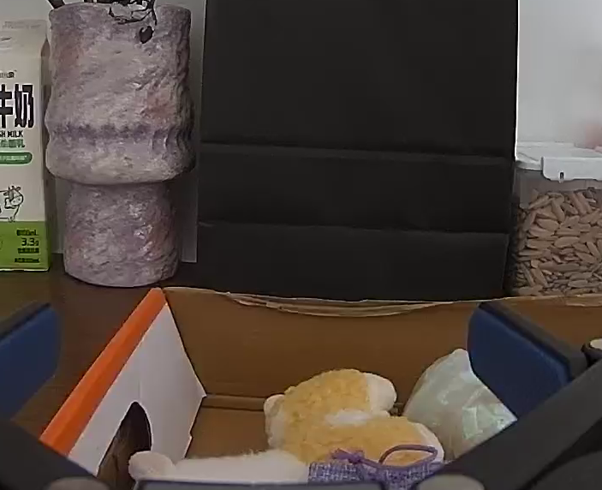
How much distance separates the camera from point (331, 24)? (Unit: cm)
about 48.6 centimetres
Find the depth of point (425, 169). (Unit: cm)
about 50.4 centimetres
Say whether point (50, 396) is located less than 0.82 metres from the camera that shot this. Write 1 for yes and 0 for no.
1
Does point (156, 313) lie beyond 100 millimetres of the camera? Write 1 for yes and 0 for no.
1
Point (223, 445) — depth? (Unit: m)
about 0.323 metres
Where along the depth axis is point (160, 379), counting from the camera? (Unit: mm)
about 305 millimetres
